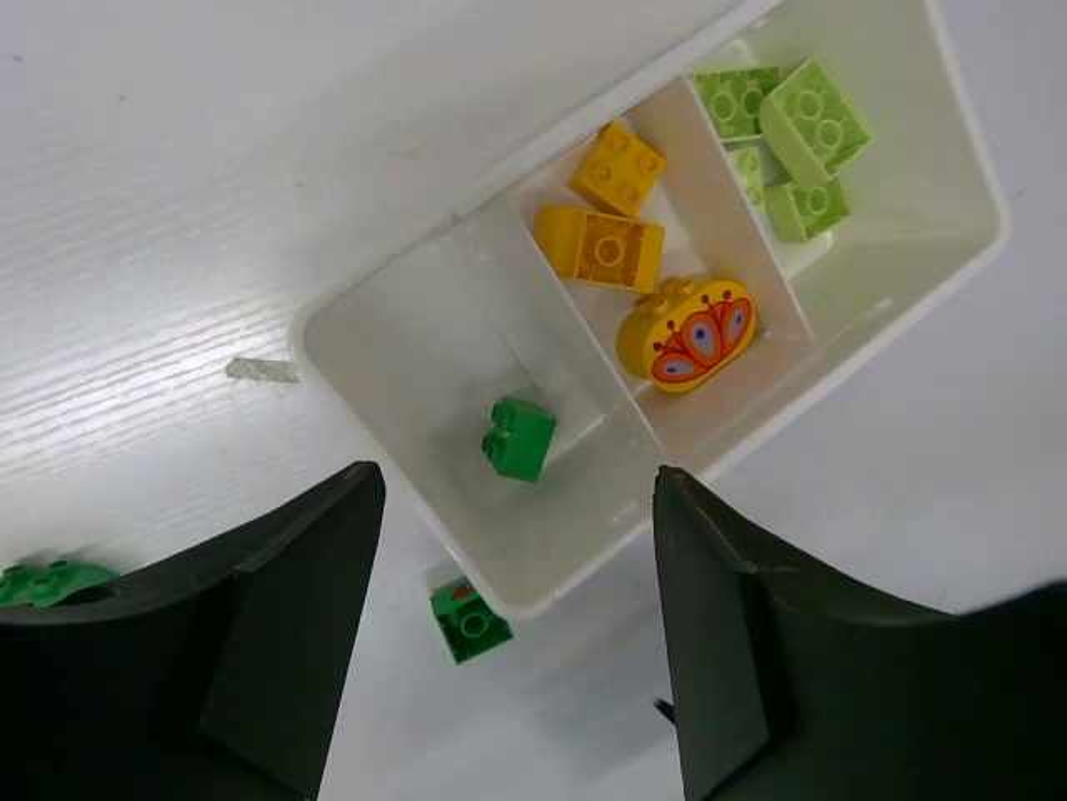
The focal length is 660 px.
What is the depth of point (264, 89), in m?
0.271
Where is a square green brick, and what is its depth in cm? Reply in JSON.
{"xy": [812, 129], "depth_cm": 29.7}
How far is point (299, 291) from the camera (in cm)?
29.1
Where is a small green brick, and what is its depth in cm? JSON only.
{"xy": [472, 629], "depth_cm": 32.8}
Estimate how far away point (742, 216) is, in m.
0.277
